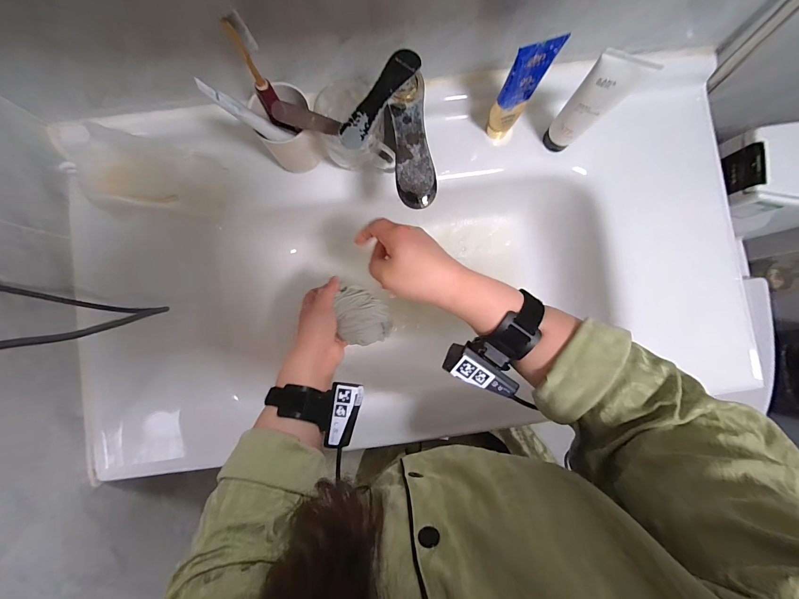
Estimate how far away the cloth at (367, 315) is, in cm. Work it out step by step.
Opposite edges: (362, 288), (362, 346)
Actual size ≈ 8.1 cm
Size in the image = 346 - 288 = 58 px
Focal length ≈ 340 px
Depth = focal length * actual size / size in the image = 340 * 8.1 / 58 = 47.5 cm
